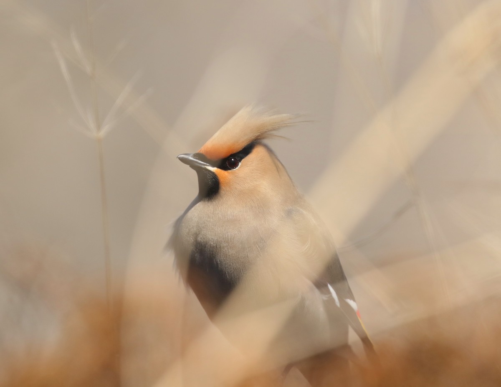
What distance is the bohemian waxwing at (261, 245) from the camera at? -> 381 mm.
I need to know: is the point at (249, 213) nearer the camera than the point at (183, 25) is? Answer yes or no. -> Yes.
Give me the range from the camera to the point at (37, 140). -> 514 mm.
